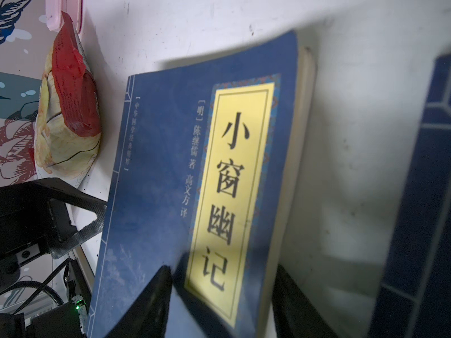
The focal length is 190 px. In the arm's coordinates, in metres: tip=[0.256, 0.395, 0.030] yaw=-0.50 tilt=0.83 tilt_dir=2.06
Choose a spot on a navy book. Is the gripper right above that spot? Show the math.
Navy book: pixel (214, 120)
Going straight down, the gripper lands at: (219, 274)
Gap right in the picture ≈ -0.001 m
Gap up in the picture ≈ 0.070 m
Picture right, in the arm's axes = (cos(yaw), sin(yaw)) = (cos(-0.50), sin(-0.50)) = (0.878, -0.479)
Picture up, in the arm's axes = (-sin(yaw), cos(yaw)) = (0.479, 0.878)
Move = gap right * picture right + gap up * picture up = -0.001 * (0.878, -0.479) + 0.070 * (0.479, 0.878) = (0.033, 0.062) m
New position = tip + move = (0.256, 0.395) + (0.033, 0.062) = (0.289, 0.457) m
Distance to move = sqrt(0.033^2 + 0.062^2) = 0.070 m
Lined up (within 0.02 m)? 0.070 >= 0.02, so no
